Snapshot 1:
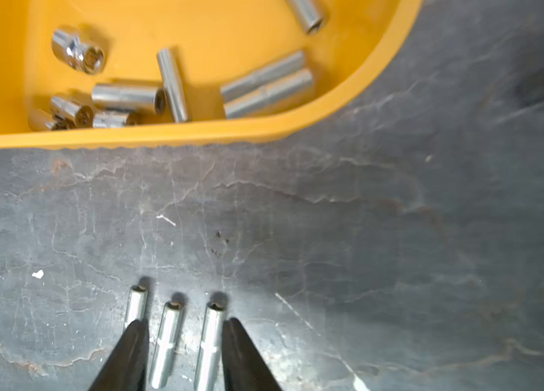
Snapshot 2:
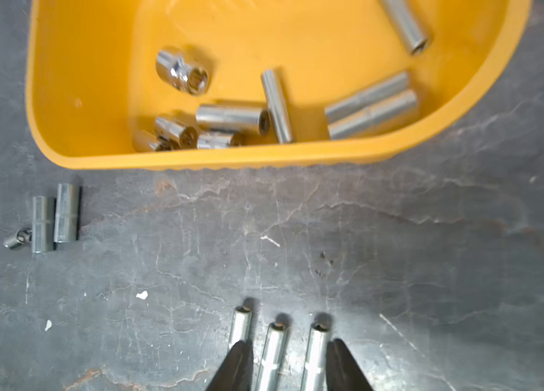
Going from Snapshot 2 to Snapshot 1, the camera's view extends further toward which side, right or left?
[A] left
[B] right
B
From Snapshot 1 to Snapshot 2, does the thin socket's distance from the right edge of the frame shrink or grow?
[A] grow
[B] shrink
B
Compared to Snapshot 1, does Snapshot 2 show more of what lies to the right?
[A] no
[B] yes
A
